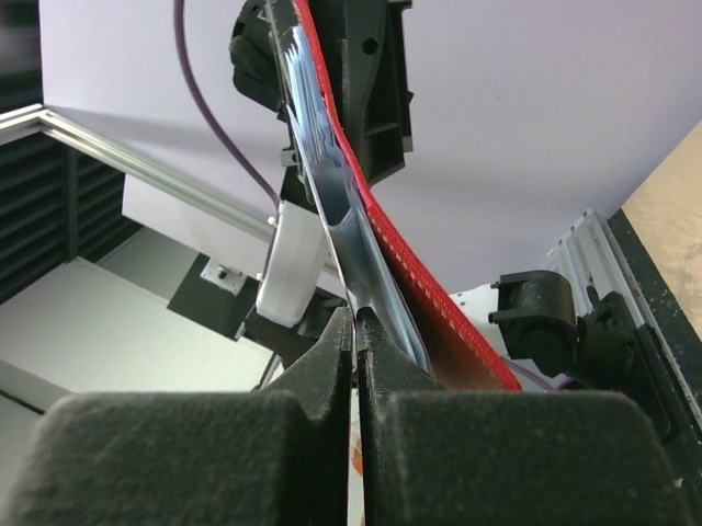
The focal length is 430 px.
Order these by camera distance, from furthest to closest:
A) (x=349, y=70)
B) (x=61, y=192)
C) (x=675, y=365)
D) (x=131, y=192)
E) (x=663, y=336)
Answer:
(x=61, y=192)
(x=131, y=192)
(x=663, y=336)
(x=675, y=365)
(x=349, y=70)

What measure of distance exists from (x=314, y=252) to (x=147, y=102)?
0.509 meters

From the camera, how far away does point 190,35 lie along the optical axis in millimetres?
643

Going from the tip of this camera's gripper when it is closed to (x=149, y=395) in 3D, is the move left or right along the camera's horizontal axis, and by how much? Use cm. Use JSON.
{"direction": "left", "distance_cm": 1.6}

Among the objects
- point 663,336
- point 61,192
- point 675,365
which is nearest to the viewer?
point 675,365

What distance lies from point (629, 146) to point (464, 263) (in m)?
0.304

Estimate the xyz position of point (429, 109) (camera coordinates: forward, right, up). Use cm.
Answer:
(63.2, 10.5, 23.5)

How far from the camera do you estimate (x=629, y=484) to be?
30mm

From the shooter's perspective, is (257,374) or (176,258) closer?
(257,374)

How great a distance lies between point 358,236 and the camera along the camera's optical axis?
0.459ft

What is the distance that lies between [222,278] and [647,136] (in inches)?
41.85

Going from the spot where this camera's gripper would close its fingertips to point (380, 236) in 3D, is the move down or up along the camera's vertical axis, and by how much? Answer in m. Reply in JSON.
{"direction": "up", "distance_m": 0.026}

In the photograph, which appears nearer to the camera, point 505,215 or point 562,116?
point 562,116

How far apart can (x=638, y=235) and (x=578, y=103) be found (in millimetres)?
195

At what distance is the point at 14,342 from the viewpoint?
8.396ft

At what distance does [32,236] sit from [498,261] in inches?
113.53

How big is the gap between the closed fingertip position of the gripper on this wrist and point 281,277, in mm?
324

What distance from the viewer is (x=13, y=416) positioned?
96.78 inches

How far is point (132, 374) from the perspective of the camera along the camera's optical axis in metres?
2.686

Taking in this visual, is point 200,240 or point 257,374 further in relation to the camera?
point 257,374

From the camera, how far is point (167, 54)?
0.667 m

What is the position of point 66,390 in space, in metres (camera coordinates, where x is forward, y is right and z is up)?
(2.499, -1.716, -0.717)

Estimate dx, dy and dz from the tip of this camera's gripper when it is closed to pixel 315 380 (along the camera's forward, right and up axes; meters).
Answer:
(-0.066, -0.007, -0.006)

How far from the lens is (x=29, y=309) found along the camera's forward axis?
2.718 metres

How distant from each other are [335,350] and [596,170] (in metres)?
0.652

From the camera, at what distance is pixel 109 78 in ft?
2.339

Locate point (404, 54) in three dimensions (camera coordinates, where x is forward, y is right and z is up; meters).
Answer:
(0.240, 0.026, 0.121)
